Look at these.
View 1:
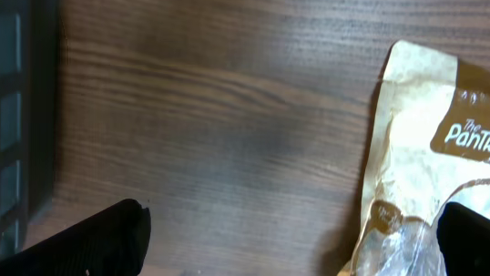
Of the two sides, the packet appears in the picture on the right.
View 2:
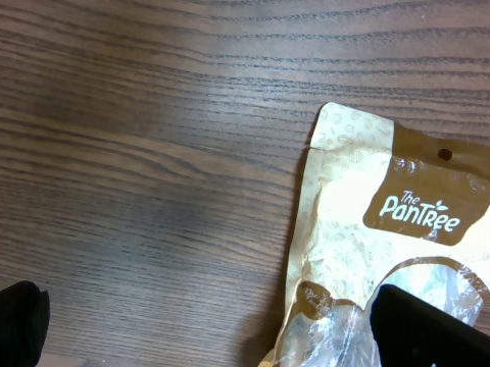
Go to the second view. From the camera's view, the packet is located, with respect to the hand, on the right.
